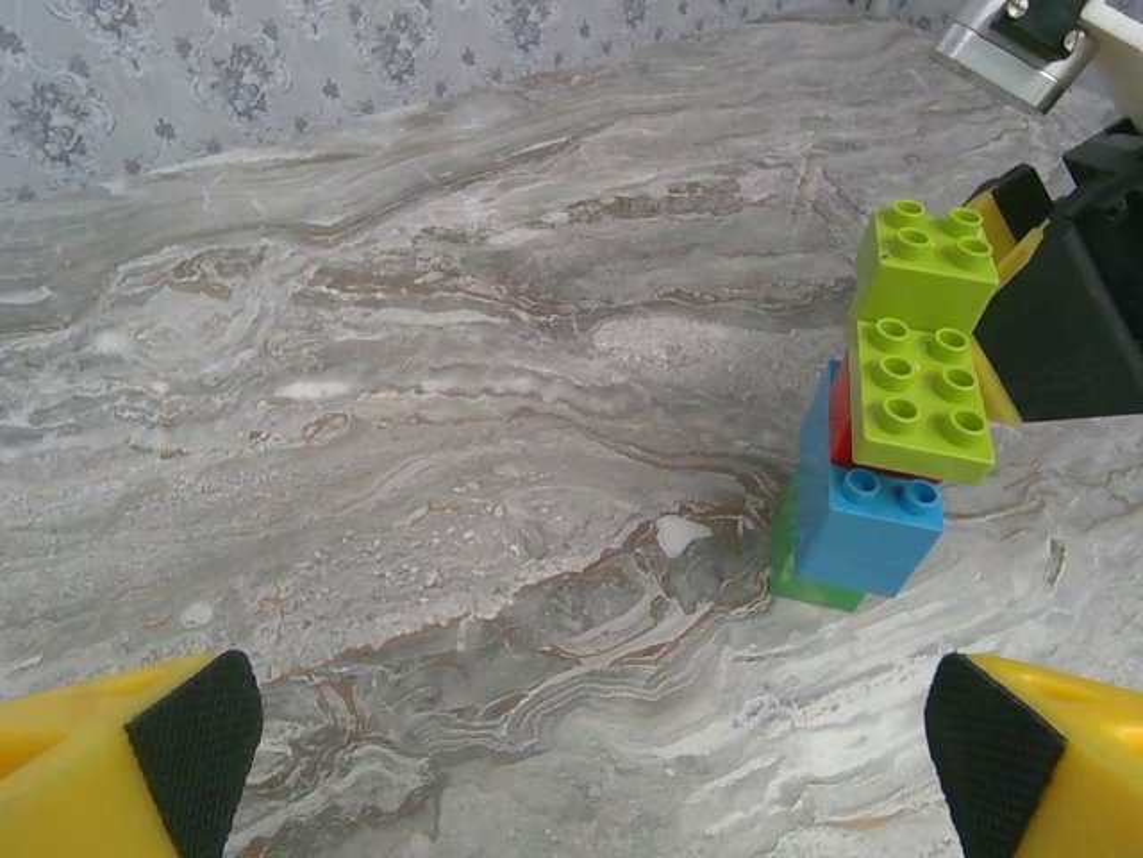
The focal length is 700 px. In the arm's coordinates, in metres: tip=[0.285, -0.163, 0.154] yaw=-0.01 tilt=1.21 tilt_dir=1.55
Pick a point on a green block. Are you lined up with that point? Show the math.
Green block: at (893, 447)
Where the gripper would land if lowered vertically: below the picture
Offset right in the picture ≈ 0.077 m
Offset up in the picture ≈ 0.080 m
Picture right, in the arm's axes = (cos(yaw), sin(yaw)) = (cos(-0.01), sin(-0.01)) = (1.000, -0.010)
Picture up, in the arm's axes = (-sin(yaw), cos(yaw)) = (0.010, 1.000)
Move = offset right · picture right + offset up · picture up = 0.077 · (1.000, -0.010) + 0.080 · (0.010, 1.000) = (0.078, 0.079) m
Target = tip + move = (0.285, -0.163) + (0.078, 0.079) = (0.363, -0.084) m
Distance to move = √(0.078² + 0.079²) = 0.111 m
Lined up (within 0.02 m)? 0.111 ≥ 0.02, so no
